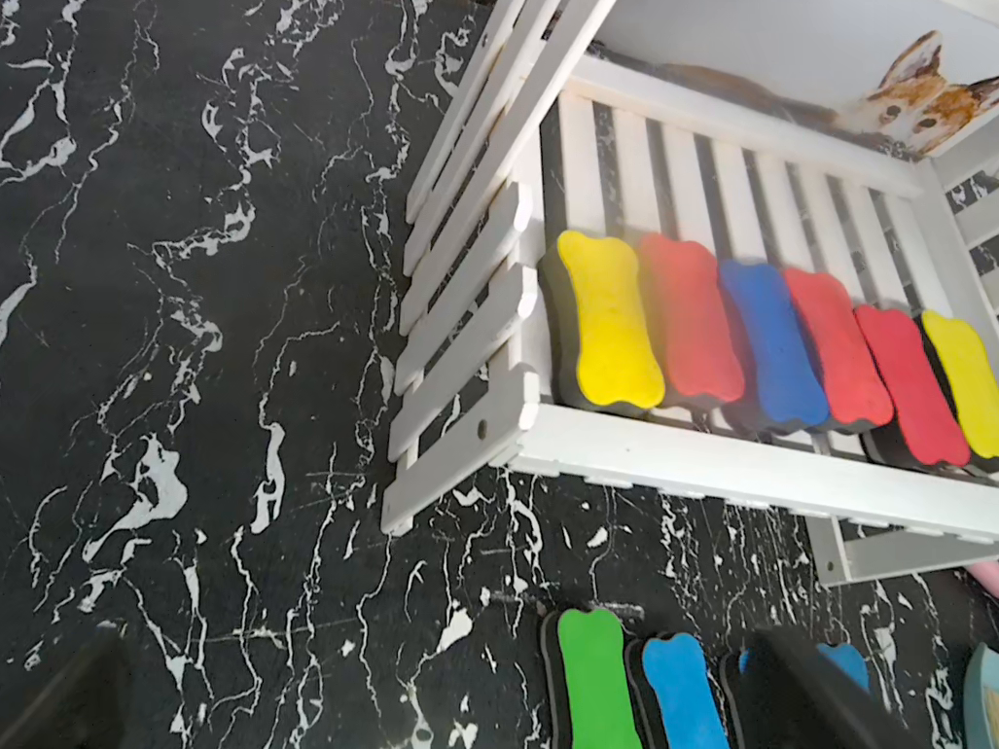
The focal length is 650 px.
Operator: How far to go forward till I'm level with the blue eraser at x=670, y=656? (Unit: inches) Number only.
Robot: 6.3
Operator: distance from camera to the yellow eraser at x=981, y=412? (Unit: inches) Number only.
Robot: 11.8
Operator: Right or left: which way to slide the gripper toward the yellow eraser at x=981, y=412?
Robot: right
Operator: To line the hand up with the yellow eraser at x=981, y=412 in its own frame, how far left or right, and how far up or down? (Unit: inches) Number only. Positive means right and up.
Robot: 9.8, -3.7
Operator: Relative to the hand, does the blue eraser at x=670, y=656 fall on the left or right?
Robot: right
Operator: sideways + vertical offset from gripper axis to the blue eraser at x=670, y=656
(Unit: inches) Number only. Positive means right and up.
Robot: 4.7, -8.8
